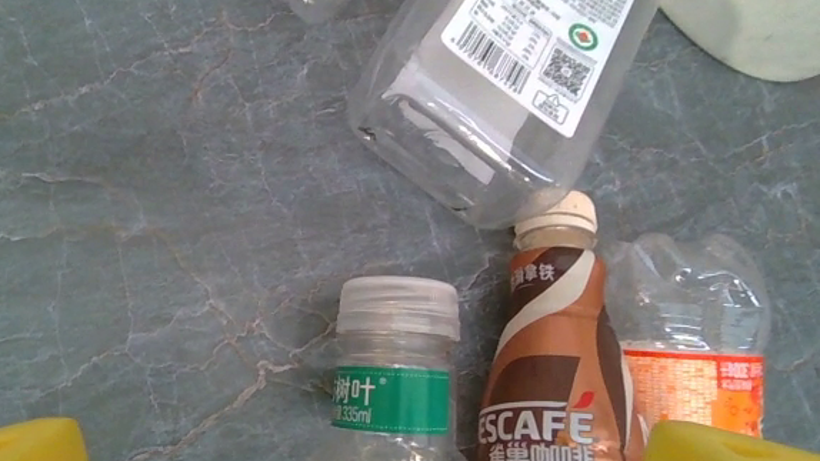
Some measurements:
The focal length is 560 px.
To crop the white label seen at <506, 52> out of this picture while leaving the orange-labelled bottle seen at <700, 351> in, which edge, right or left, should the crop come from? Answer: left
Which side of the orange-labelled bottle seen at <700, 351>, right or left as the camera sees it, would you poke so that it slides farther from the green label seen at <392, 401>? Answer: left
